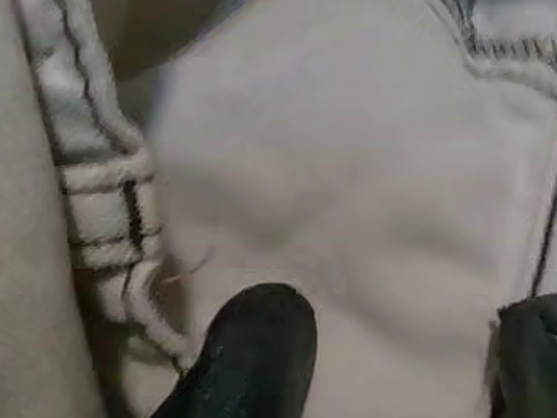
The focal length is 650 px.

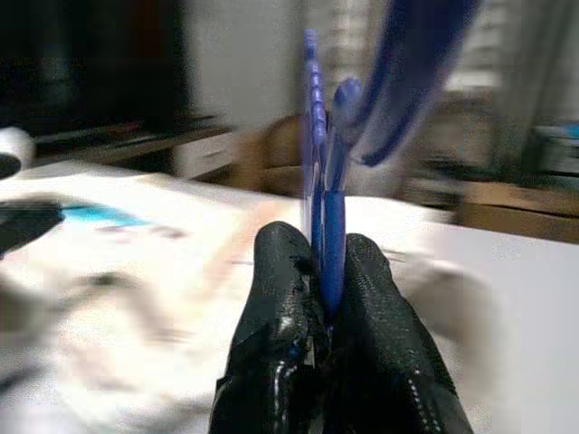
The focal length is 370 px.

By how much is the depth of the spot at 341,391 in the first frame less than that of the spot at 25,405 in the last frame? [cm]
17.5cm
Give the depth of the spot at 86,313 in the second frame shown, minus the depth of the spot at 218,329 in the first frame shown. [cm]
18.1cm
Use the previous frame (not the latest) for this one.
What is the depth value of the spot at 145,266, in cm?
9.0cm
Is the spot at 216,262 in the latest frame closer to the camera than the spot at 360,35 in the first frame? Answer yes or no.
No
